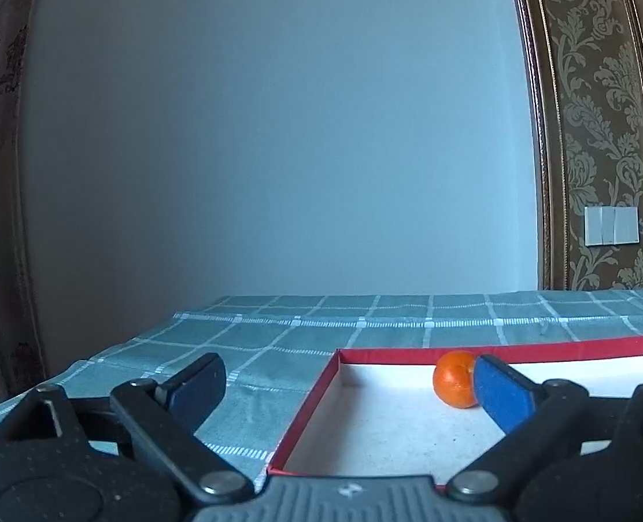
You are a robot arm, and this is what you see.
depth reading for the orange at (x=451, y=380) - 12.2 in
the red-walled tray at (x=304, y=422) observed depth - 10.4 in
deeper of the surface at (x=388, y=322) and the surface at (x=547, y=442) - the surface at (x=388, y=322)
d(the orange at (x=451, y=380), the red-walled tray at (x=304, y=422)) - 4.7 in
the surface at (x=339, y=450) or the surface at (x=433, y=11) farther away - the surface at (x=433, y=11)
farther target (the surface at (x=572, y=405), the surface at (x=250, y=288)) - the surface at (x=250, y=288)
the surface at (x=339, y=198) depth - 36.2 in
